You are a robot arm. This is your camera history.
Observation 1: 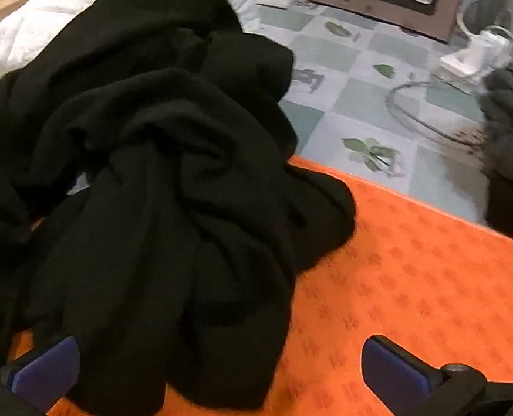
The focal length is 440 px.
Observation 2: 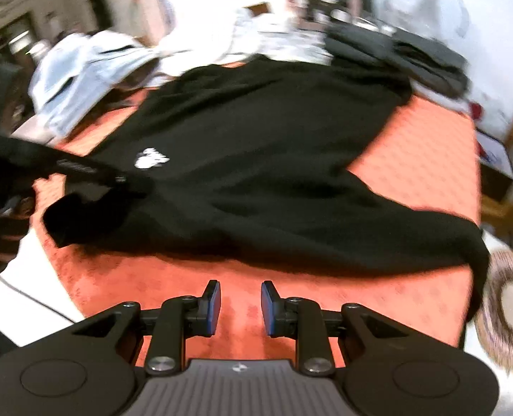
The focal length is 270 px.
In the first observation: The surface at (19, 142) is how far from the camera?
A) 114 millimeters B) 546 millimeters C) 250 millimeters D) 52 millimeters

C) 250 millimeters

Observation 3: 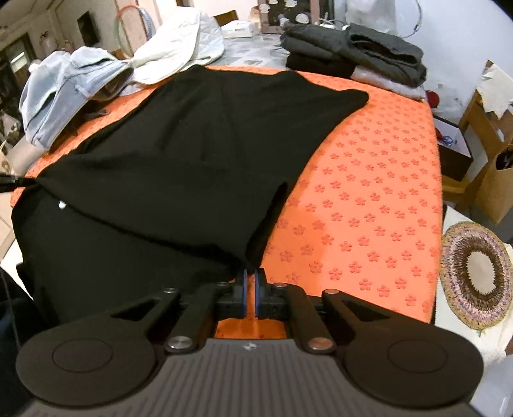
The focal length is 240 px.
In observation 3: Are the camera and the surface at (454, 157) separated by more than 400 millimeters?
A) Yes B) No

A) Yes

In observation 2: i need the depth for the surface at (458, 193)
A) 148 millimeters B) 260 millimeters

B) 260 millimeters

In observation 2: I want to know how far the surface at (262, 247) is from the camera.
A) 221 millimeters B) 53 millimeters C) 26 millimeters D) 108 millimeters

A) 221 millimeters

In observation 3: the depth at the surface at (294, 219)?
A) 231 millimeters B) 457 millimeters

A) 231 millimeters

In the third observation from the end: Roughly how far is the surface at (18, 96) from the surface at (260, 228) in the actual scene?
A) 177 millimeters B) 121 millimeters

A) 177 millimeters

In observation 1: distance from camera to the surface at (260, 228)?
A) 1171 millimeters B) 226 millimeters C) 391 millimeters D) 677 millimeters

B) 226 millimeters

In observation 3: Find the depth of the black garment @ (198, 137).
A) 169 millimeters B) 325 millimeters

B) 325 millimeters

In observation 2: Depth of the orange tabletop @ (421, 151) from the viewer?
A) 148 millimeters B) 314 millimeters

B) 314 millimeters

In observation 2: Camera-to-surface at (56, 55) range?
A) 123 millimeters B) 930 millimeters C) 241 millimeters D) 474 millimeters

D) 474 millimeters

